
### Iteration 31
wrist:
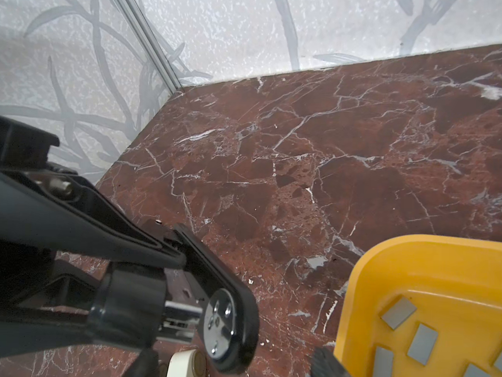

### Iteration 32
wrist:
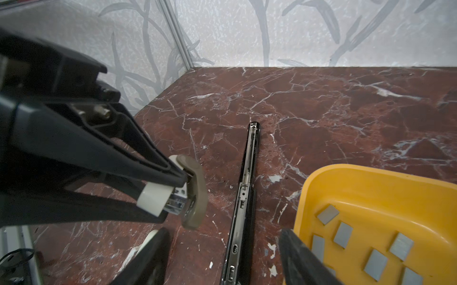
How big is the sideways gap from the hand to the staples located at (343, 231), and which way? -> Right by 15.2 cm.
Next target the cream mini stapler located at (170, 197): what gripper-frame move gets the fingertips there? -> Left by 3.3 cm / up by 0.9 cm / forward by 2.0 cm.
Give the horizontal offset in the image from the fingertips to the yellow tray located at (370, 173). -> Right by 17.0 cm.
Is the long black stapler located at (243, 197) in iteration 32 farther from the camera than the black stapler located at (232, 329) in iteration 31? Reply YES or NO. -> YES.

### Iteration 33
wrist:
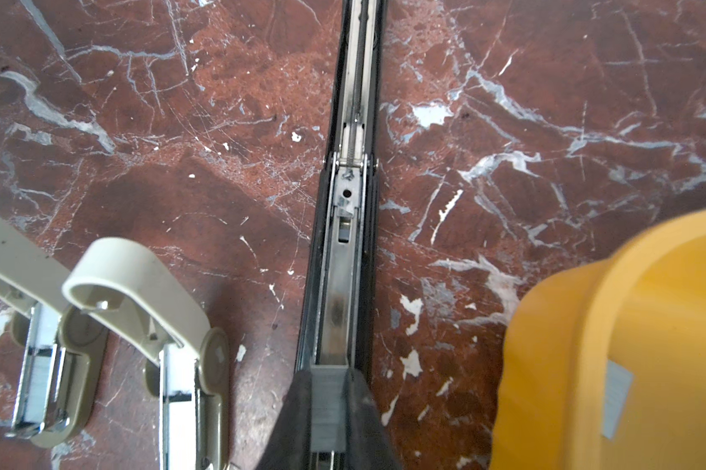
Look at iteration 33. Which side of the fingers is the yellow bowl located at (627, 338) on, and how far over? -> Right by 13.3 cm.
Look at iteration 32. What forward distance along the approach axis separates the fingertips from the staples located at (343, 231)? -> Roughly 6.9 cm.
